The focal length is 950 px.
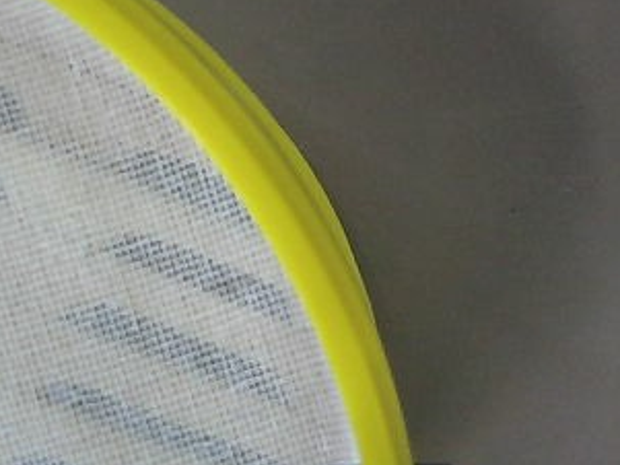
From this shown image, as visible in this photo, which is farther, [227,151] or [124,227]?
[124,227]

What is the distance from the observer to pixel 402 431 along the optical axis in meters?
0.143

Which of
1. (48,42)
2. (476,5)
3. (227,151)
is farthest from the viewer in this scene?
(476,5)

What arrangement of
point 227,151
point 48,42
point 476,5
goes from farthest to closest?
point 476,5
point 48,42
point 227,151

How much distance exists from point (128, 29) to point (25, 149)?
0.148 ft

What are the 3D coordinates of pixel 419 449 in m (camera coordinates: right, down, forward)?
(0.029, 0.058, 0.259)

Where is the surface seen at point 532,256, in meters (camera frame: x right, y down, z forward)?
(0.059, 0.006, 0.253)

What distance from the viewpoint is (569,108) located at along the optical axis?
249mm

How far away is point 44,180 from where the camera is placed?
169mm

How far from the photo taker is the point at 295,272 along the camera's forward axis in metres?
0.139

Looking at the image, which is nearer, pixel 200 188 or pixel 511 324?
pixel 200 188

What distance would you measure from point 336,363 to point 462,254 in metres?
0.119

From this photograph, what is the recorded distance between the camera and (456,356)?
25.6cm

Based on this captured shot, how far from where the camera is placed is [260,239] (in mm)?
163

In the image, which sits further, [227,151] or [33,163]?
[33,163]

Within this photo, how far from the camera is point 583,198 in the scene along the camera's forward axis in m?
0.251

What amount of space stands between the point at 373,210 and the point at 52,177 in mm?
105

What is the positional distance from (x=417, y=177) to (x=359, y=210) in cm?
1.8

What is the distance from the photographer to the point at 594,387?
25.6 cm

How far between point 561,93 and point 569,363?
2.83 inches

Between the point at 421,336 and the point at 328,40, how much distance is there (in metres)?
0.083

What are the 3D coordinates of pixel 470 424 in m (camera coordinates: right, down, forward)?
(0.043, 0.051, 0.258)

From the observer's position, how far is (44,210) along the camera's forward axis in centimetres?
17.0
